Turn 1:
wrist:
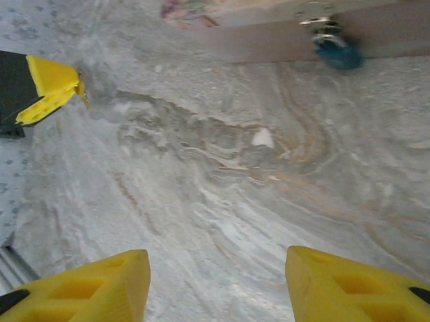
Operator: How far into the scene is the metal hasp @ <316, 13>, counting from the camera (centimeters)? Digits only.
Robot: 15.1
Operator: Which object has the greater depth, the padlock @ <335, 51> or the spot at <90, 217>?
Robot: spot at <90, 217>
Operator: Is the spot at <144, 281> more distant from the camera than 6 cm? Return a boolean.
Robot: true
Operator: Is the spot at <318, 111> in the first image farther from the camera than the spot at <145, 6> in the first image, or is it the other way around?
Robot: spot at <145, 6> in the first image
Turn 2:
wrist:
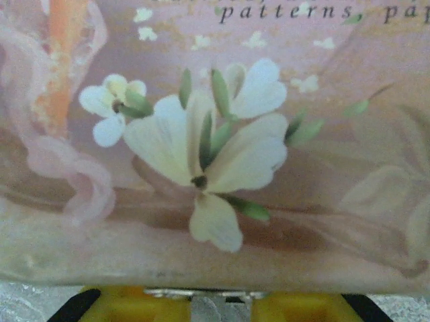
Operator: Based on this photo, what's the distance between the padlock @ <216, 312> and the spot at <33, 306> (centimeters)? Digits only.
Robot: 8.4
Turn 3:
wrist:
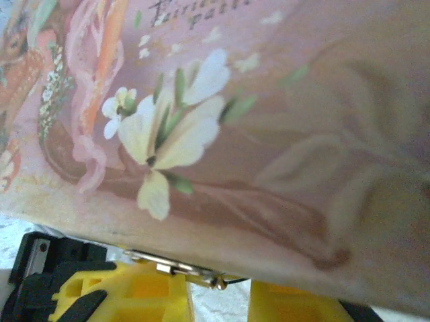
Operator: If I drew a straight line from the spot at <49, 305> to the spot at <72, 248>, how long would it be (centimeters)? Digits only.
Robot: 5.0
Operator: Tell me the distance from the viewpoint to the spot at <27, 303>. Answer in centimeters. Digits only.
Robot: 16.2
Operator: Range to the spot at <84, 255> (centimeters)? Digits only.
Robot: 21.3
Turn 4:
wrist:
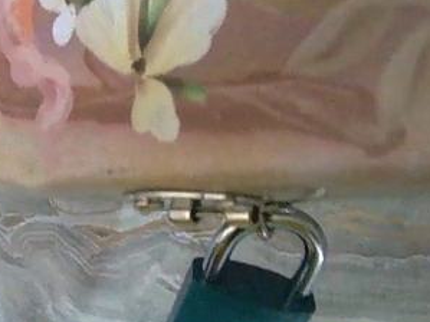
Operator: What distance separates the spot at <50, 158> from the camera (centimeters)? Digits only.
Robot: 8.6
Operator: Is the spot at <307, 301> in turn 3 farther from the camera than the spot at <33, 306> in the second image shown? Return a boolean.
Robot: false
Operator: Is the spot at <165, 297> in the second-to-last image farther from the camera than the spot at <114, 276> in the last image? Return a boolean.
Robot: false
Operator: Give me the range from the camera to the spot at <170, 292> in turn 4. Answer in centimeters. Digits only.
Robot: 18.1
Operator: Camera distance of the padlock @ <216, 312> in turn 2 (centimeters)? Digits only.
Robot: 11.6
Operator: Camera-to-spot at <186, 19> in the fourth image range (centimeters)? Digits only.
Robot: 7.2
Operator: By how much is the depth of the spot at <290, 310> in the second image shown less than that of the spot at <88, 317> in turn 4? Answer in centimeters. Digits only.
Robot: 14.4
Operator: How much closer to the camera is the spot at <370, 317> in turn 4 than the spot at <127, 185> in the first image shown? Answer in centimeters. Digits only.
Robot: 20.5
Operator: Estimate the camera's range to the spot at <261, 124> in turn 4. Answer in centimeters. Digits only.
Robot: 6.9
